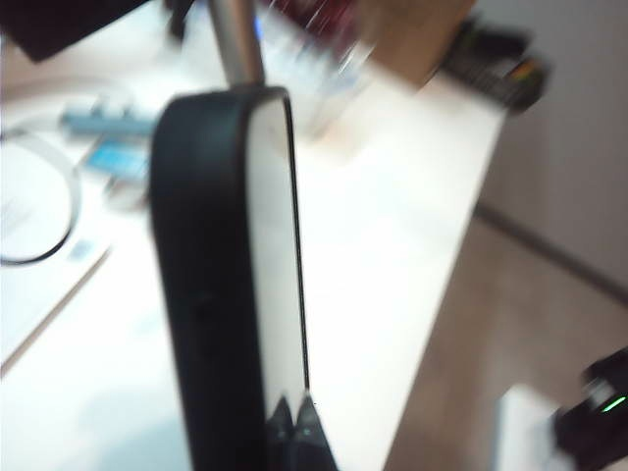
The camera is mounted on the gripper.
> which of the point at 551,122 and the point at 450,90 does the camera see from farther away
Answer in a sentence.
Out of the point at 551,122 and the point at 450,90, the one further from the camera is the point at 551,122.
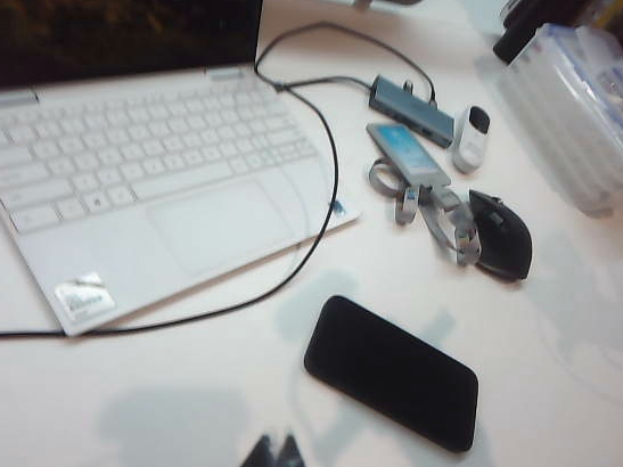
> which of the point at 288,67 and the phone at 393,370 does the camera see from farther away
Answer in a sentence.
Out of the point at 288,67 and the phone at 393,370, the one further from the camera is the point at 288,67.
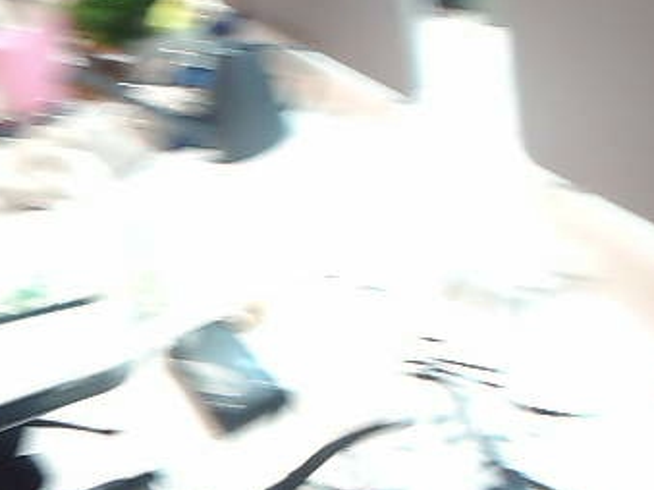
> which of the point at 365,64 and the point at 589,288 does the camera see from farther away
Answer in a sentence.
Out of the point at 365,64 and the point at 589,288, the one further from the camera is the point at 365,64.
